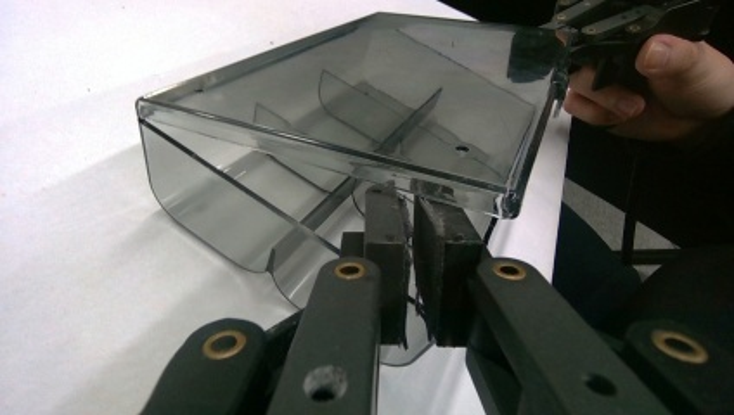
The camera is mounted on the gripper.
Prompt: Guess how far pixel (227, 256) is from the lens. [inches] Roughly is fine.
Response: 6 inches, roughly.

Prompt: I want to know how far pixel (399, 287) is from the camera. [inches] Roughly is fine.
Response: 3 inches, roughly.

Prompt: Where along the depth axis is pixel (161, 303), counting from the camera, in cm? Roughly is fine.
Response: That's 13 centimeters.

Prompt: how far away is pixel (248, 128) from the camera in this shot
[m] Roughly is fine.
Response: It's 0.11 meters away.

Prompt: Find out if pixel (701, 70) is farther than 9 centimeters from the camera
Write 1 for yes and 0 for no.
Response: 1

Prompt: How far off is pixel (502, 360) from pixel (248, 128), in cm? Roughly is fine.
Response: Just about 9 centimeters.

